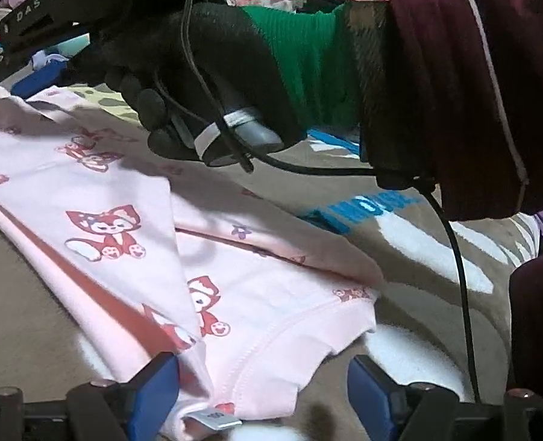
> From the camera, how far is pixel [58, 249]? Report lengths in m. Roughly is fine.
Around 0.17 meters.
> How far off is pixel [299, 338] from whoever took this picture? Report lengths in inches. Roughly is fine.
Around 8 inches.
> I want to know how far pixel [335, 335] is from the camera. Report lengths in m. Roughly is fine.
Around 0.20 meters.
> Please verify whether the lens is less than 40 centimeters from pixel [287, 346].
Yep.
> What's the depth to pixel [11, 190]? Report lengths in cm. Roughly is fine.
Around 21 centimeters.
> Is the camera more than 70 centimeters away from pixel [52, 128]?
Nope.
